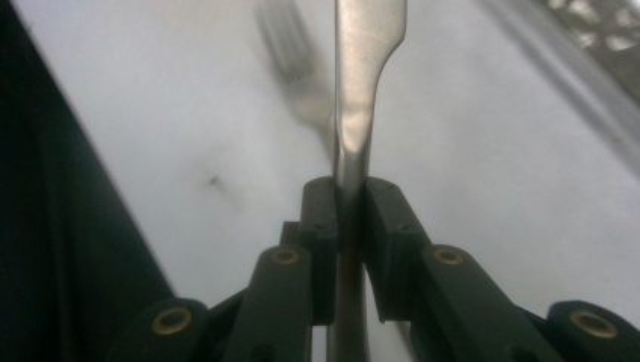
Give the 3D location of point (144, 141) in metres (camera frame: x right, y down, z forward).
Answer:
(-0.095, -0.022, 0.177)

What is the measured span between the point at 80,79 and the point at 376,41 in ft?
0.613

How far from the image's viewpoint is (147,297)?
16.4 cm

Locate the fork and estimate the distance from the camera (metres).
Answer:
[296,68], 0.178 metres

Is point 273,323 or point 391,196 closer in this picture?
point 273,323

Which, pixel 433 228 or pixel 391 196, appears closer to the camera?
pixel 391 196

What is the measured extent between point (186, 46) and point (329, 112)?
0.299 feet

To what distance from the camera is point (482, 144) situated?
0.164 m

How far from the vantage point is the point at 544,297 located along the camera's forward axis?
0.492 feet

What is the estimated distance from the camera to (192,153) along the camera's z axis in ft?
0.571

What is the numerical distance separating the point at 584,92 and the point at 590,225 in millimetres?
67

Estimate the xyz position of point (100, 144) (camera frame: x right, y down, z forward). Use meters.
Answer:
(-0.120, -0.020, 0.179)

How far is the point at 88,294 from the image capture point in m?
0.166

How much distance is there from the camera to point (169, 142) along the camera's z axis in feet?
0.578

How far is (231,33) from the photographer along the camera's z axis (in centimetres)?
18.4

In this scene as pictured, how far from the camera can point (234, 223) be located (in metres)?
0.166

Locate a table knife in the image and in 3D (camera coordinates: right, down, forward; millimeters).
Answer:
[361,97], at (10, -20, 80)

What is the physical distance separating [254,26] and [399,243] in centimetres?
16.1
